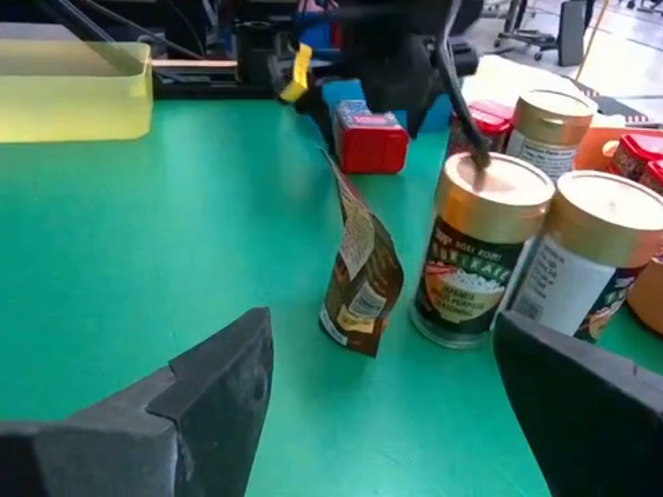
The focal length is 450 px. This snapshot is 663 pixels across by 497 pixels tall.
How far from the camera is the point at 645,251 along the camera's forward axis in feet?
0.697

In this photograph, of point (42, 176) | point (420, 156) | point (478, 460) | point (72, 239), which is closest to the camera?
point (478, 460)

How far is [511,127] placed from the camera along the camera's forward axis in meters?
0.371

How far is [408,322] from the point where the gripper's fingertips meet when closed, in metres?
0.197

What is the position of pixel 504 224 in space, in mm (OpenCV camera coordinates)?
(90, -12, 229)

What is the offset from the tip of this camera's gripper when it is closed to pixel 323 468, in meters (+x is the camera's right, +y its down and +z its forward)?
(-0.018, 0.089, 0.110)

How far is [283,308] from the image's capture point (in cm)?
30.4

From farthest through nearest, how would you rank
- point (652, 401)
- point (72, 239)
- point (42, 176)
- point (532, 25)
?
point (532, 25) > point (42, 176) > point (72, 239) > point (652, 401)

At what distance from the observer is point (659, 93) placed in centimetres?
332.2

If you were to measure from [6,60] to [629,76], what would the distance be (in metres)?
4.367

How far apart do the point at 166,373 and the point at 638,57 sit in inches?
210.00

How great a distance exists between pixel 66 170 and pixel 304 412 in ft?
1.107

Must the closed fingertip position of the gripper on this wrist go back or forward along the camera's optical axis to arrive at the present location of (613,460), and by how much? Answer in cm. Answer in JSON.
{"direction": "back", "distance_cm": 4.4}

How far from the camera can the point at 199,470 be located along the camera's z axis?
64mm

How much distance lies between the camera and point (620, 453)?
0.063 metres

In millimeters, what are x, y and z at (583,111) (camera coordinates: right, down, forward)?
(195, -106, 337)

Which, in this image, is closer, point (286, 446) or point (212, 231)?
point (286, 446)

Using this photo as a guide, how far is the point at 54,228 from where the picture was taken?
35.6 centimetres

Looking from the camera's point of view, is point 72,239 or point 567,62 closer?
point 72,239

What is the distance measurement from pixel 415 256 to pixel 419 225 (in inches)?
1.78

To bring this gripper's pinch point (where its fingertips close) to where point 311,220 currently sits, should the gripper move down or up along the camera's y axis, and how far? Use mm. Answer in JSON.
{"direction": "up", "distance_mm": 44}

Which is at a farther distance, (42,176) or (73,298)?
(42,176)

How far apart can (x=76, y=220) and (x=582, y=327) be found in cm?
37.3

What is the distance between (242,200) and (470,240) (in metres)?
0.233

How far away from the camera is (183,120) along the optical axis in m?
0.531

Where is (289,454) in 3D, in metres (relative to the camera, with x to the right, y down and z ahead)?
(-0.021, 0.103, 0.223)

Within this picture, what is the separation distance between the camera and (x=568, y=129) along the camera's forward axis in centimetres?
33.5
